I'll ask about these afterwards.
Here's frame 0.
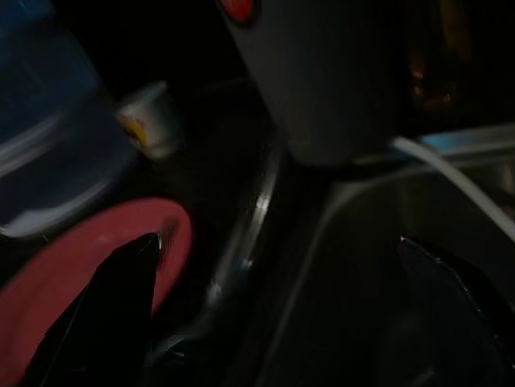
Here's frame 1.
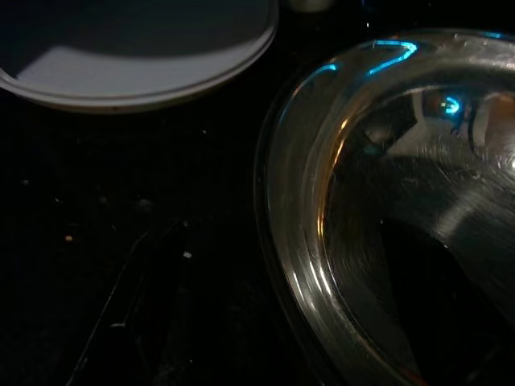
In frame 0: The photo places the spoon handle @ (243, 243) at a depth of 32.6 cm.
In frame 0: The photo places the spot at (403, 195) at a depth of 36.4 cm.
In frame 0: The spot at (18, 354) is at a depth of 32.0 cm.
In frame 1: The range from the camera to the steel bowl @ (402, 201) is 14.9 cm.
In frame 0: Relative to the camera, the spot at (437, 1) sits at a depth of 31.1 cm.
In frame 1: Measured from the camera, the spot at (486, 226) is 14.3 cm away.
